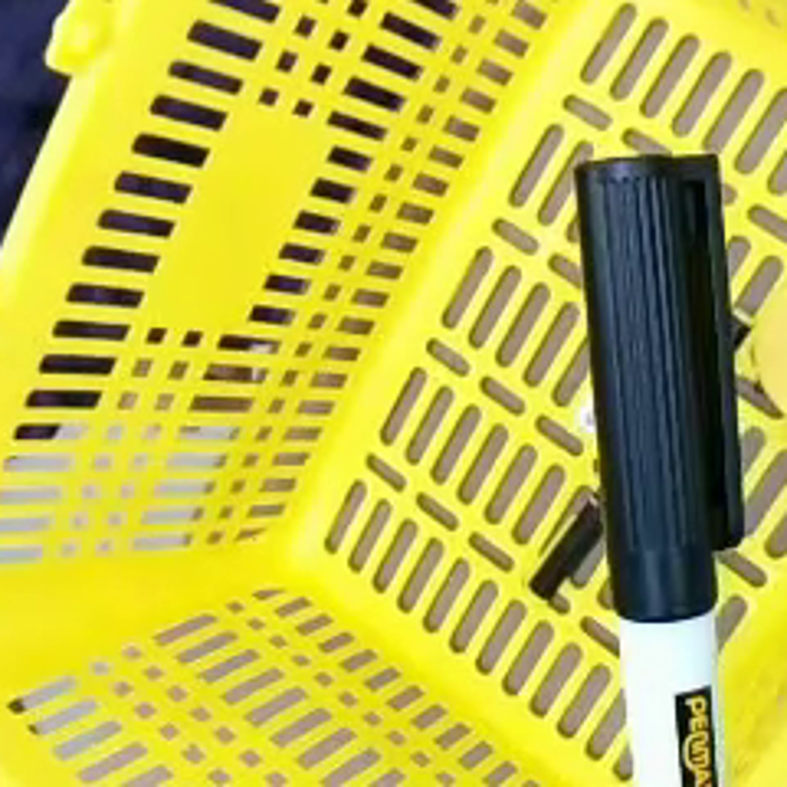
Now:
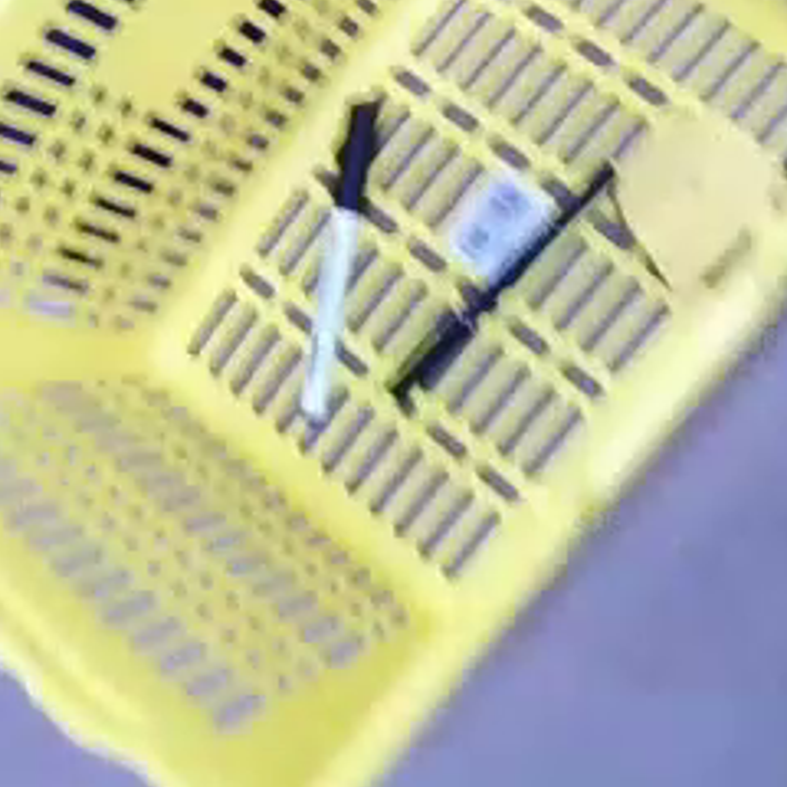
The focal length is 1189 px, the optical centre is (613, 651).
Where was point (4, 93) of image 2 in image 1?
[48, 365]
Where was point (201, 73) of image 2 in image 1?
[271, 280]
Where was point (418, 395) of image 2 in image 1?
[568, 590]
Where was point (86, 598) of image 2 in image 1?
out of view
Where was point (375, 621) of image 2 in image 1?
out of view
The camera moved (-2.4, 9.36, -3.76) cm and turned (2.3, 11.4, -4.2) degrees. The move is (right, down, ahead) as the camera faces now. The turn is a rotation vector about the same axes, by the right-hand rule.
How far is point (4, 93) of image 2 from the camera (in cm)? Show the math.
In image 1: (48, 365)
Lens distortion: too large to triangulate
Depth ≈ 32.0 cm
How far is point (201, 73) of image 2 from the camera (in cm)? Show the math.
In image 1: (271, 280)
Lens distortion: too large to triangulate
Depth ≈ 39.1 cm
